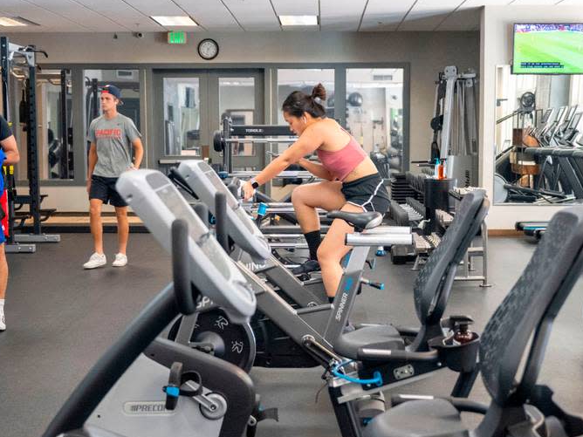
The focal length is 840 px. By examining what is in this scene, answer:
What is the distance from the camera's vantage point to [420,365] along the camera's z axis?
8.98 ft

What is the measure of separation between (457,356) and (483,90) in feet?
25.6

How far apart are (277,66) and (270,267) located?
881cm

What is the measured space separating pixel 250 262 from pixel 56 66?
8.84 meters

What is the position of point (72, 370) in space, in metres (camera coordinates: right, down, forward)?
(-1.09, 0.76, 4.19)

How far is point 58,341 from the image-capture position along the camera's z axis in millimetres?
4800

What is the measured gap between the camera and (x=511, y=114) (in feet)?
33.6

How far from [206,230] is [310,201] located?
11.3 ft

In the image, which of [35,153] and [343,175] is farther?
[35,153]

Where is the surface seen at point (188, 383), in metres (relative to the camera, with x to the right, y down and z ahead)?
(-0.30, 0.47, 2.41)

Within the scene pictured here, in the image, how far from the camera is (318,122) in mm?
4743

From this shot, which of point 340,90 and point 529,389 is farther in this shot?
point 340,90

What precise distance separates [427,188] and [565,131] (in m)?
3.88

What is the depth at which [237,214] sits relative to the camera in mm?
2966

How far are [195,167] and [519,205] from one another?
25.8 feet

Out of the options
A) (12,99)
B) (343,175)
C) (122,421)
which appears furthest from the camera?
(12,99)

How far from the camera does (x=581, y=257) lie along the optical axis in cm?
165

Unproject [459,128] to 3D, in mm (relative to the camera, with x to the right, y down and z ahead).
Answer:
(1936, -1036, 9777)

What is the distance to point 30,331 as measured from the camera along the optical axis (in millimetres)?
5045

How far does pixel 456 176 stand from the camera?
1221 cm

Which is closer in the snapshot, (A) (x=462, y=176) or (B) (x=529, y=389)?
(B) (x=529, y=389)

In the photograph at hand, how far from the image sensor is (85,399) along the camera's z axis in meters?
1.75

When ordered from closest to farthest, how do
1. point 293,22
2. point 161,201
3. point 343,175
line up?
point 161,201 < point 343,175 < point 293,22
